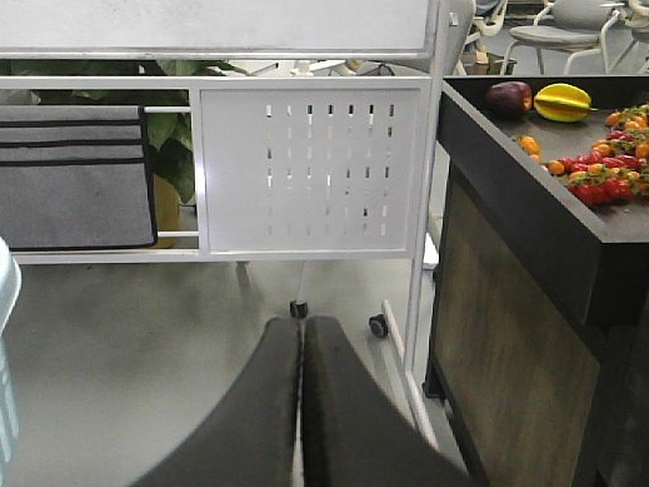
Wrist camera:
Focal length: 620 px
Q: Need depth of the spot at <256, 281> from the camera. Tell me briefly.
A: 80.0 inches or so.
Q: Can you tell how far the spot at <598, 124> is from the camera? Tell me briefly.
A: Close to 48.0 inches.
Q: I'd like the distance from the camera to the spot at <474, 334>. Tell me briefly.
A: Close to 46.7 inches.
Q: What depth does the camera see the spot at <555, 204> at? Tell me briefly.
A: Around 29.3 inches.
